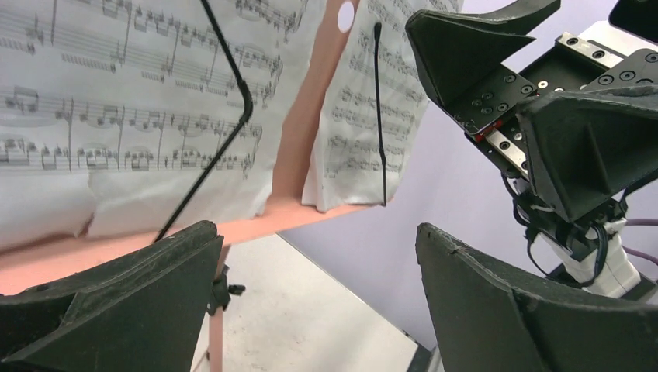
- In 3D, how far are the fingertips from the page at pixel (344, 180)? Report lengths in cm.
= 16.7
